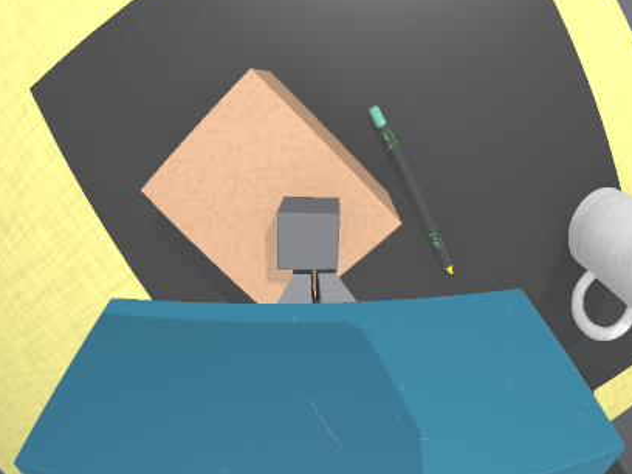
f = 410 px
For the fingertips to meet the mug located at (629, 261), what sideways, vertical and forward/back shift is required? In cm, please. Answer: right 20.7cm, down 3.3cm, forward 4.6cm
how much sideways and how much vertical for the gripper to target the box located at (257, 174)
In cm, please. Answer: left 2.9cm, up 1.0cm
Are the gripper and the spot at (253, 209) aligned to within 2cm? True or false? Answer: false
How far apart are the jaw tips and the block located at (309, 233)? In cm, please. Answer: 4.9cm
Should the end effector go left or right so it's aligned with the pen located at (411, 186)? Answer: right
